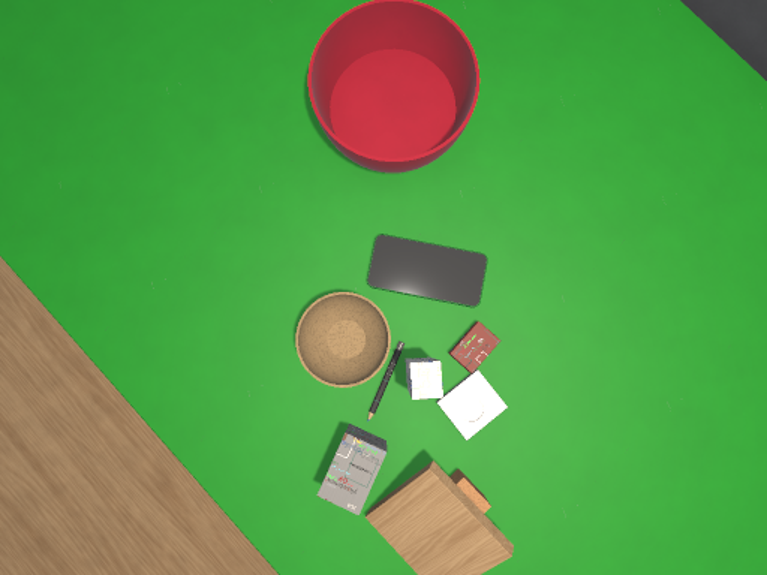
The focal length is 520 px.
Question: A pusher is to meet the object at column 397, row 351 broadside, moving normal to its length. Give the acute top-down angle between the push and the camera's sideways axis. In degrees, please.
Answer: 26

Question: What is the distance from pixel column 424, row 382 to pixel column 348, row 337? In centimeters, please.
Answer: 16.4

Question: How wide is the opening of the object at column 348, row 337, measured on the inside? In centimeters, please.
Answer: 11.3

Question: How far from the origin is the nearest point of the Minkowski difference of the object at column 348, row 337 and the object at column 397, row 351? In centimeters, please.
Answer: 2.4

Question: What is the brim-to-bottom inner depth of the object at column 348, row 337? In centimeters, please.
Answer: 5.6

